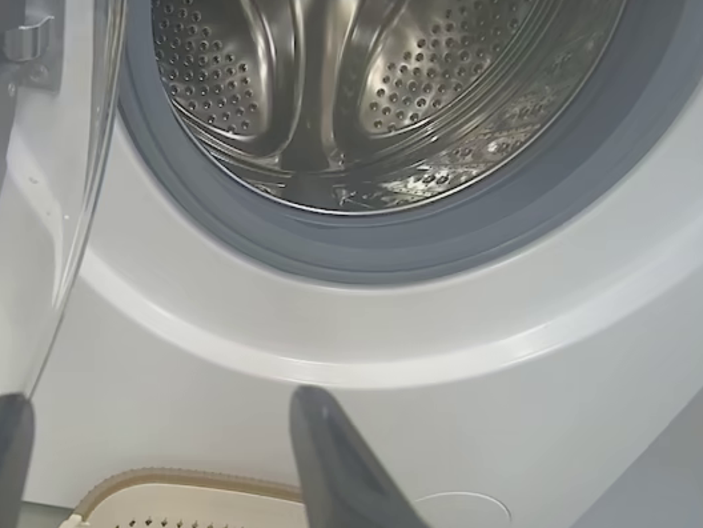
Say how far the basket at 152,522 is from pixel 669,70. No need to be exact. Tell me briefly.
Around 43 cm.
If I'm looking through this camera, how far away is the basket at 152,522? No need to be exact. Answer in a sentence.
I'd estimate 47 cm.
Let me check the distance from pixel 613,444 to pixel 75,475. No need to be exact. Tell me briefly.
roughly 41 cm
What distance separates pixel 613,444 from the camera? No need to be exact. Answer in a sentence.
It's about 54 cm away.
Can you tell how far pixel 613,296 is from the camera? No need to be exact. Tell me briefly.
47 cm or so.
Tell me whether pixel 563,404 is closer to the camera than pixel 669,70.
nope
